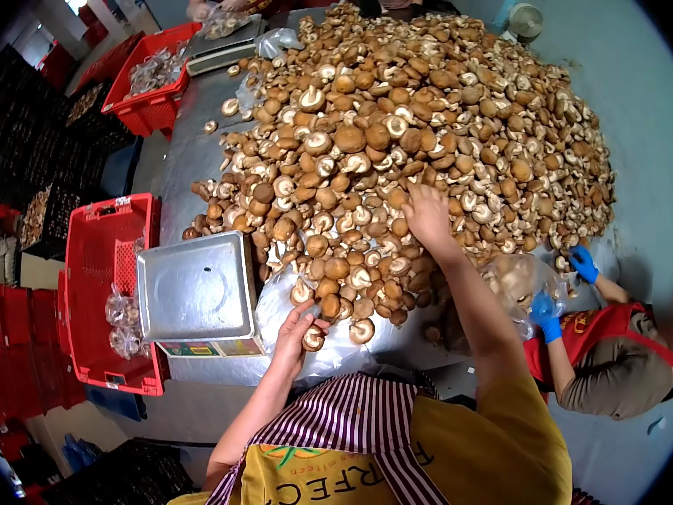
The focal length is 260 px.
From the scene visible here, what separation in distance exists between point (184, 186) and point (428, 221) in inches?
28.26

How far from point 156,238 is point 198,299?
12.06 inches

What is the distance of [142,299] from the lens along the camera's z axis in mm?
542

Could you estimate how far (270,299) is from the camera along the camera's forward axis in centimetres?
57.3

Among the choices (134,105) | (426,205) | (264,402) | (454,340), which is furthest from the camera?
(134,105)

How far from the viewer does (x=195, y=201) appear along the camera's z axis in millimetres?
705

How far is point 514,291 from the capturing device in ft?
1.682

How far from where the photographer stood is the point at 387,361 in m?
0.655

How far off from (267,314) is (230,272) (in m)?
0.129

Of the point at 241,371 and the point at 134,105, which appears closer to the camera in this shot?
the point at 241,371

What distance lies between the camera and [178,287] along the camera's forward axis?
0.554 meters

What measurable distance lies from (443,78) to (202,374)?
1000mm

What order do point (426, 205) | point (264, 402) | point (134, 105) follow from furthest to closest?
point (134, 105) → point (426, 205) → point (264, 402)

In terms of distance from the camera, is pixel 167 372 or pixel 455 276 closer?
pixel 455 276

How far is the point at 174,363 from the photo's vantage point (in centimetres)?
62.3

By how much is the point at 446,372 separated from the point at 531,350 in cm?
77.6

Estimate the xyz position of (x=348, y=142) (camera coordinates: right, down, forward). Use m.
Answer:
(0.025, -0.224, 0.493)

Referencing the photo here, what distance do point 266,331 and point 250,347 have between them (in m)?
0.072

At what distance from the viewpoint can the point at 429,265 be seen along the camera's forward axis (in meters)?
0.596

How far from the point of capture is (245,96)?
0.700 m

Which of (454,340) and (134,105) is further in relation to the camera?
(134,105)

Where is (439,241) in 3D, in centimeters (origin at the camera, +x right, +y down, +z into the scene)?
(19.5, -2.0, 46.2)

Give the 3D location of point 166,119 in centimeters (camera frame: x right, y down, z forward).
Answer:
(-76.6, -60.7, 87.2)
